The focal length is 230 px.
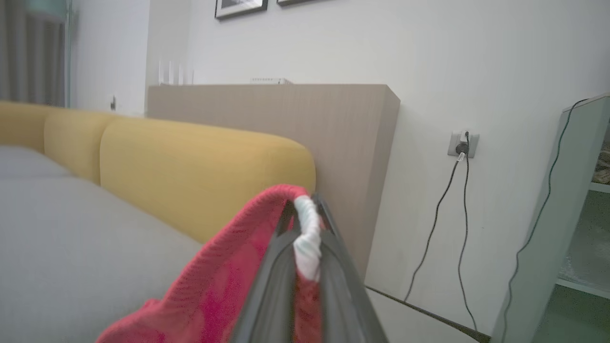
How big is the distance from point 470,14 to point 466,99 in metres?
0.295

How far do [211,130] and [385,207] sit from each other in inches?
29.63

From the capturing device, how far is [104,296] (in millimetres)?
426

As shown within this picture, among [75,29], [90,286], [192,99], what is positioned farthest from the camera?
[75,29]

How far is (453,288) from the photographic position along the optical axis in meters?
0.886

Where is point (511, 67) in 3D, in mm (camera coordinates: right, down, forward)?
(678, -377, 734)

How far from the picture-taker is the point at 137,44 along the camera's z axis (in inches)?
56.36

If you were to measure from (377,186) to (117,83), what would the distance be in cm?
193.4

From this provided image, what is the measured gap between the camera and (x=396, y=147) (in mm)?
945

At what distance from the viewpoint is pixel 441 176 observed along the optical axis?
0.874 metres

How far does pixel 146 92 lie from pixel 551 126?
6.408 feet

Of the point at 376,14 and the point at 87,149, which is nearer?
the point at 376,14

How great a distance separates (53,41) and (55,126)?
1.569 metres

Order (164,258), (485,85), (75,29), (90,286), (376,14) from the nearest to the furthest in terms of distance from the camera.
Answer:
(90,286) < (164,258) < (485,85) < (376,14) < (75,29)

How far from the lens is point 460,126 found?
32.56 inches

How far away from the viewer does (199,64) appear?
1502 mm

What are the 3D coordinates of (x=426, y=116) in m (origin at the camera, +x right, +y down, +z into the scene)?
(0.462, -0.247, 0.879)

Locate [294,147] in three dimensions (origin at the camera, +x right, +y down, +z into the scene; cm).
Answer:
(-3.3, -11.0, 75.3)

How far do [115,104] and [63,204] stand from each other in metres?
1.265

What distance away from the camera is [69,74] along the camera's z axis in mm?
2184

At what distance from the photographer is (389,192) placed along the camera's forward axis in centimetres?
97.6

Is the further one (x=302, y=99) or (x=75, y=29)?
(x=75, y=29)

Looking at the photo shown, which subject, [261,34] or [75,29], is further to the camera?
[75,29]
